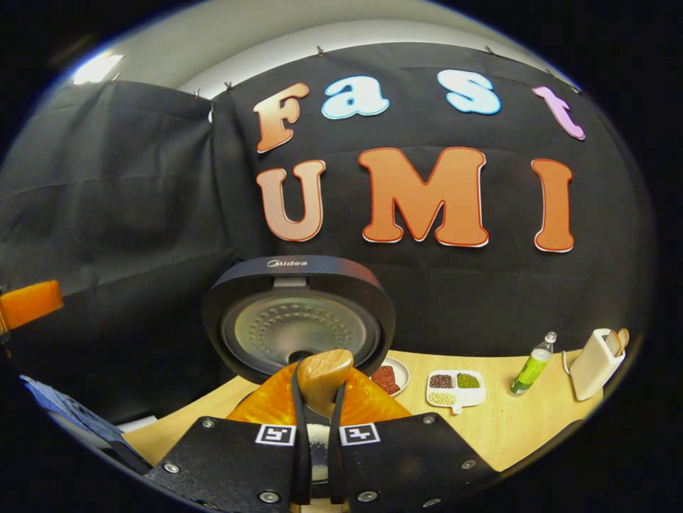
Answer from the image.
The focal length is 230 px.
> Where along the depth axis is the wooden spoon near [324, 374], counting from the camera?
10.1 centimeters.
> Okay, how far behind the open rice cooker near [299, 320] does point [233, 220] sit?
70.8 centimeters.
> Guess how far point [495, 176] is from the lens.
49.8 centimeters.
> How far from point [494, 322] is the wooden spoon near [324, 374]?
70.1 centimeters.
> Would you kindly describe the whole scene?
A gripper with orange fingers holds a wooden object in front of an open Midea appliance. Behind it, a light wooden table holds a plate of reddish food, a white divided tray, a bottle with a green label and a white container with wooden utensils. A black cloth backdrop displays large colourful letters reading "Fast UMI".
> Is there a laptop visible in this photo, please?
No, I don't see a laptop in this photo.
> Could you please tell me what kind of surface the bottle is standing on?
A light wooden table.
